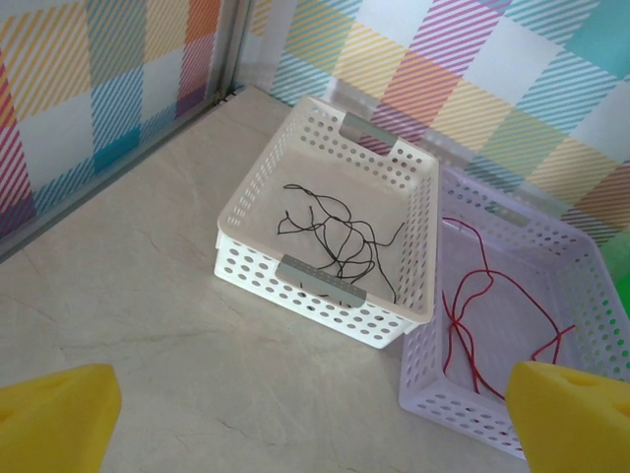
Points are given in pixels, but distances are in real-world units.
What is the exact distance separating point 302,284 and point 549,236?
41.4 cm

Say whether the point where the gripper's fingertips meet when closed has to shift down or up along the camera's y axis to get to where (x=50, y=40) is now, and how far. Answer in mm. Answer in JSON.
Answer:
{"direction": "up", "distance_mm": 202}

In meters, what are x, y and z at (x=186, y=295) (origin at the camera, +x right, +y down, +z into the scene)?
(-0.117, 0.054, 0.367)

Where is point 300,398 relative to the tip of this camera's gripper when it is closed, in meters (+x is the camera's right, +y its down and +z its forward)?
(-0.008, 0.107, 0.248)

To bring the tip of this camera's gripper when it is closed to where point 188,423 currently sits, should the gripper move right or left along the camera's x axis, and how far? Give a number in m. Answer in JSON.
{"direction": "left", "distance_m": 0.094}

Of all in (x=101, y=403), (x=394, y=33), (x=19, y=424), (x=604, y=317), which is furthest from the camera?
(x=394, y=33)

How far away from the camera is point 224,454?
293 mm

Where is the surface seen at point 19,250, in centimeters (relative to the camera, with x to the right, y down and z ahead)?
(-25.7, 1.1, 33.9)

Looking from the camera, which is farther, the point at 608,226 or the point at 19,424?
the point at 608,226

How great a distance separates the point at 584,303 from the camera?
508 millimetres

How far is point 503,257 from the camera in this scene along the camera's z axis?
1.907 feet

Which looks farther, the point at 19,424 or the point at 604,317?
the point at 604,317

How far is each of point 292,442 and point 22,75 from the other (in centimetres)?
37.6

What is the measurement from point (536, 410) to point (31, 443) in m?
0.099

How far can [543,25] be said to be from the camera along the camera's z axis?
0.485 m

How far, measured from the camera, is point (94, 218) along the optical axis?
0.385 m

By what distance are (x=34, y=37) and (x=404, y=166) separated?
43.7cm

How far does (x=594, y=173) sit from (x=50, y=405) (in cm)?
70.2

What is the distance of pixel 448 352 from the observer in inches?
16.80

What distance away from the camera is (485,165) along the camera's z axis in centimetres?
61.8

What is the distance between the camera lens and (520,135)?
22.59 inches

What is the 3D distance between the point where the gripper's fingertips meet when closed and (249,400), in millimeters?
258

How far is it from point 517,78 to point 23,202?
24.50 inches

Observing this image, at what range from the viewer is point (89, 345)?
309 mm

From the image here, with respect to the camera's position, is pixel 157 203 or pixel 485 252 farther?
pixel 485 252

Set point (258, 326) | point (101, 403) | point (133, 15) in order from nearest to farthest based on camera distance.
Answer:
point (101, 403) < point (258, 326) < point (133, 15)

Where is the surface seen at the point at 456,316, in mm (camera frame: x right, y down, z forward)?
(178, 96, 468)
